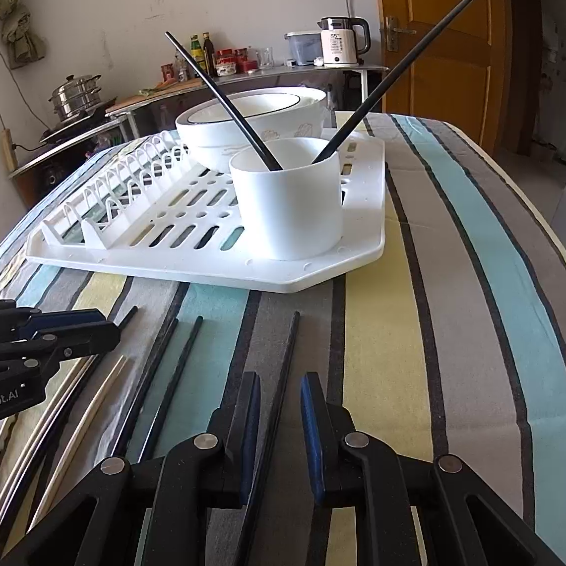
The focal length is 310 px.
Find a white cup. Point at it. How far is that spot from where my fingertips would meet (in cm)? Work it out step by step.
Where the fingertips would meet: pixel (279, 390), depth ≈ 12.9 cm
White cup: pixel (292, 211), depth ≈ 16.4 cm
Forward = object depth - fingertip depth = 16.4 - 12.9 = 3.5 cm
Right of the fingertips ≈ 0.7 cm
Down from the fingertips ≈ -8.9 cm
Total distance = sqrt(forward^2 + right^2 + down^2) = sqrt(3.5^2 + 0.7^2 + (-8.9)^2) = 9.6 cm
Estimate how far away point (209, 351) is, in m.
0.166
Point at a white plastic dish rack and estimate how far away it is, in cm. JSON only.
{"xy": [159, 215], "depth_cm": 26.9}
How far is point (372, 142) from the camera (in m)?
0.311
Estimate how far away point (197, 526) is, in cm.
4.9
